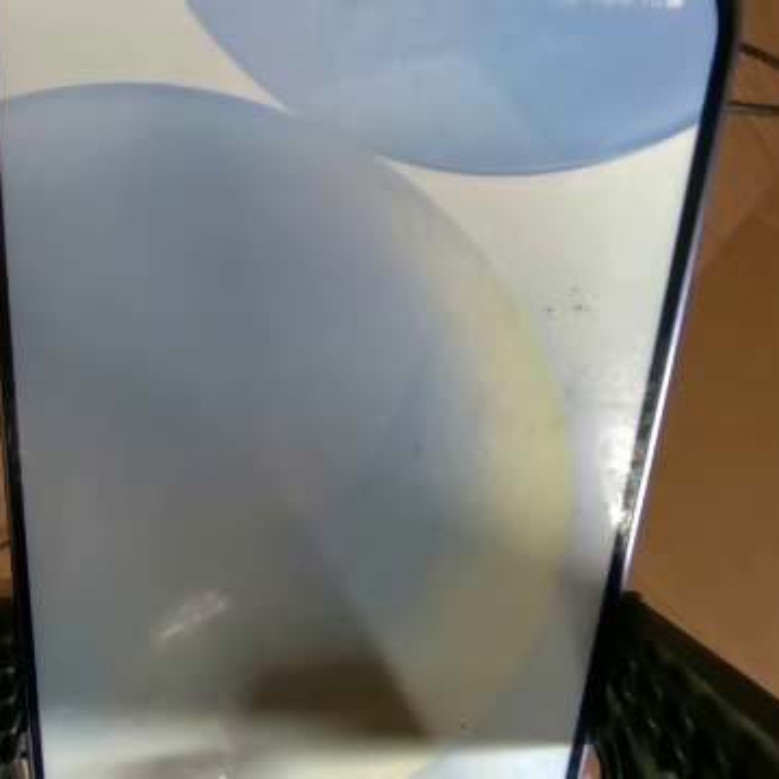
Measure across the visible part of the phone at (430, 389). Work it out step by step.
Real size ≈ 7.3 cm
Edge pixels: (1, 389), (663, 389)
Size in pixels = 663 − 1 = 662 px
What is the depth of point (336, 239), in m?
0.072
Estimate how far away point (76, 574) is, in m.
0.083
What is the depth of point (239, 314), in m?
0.074
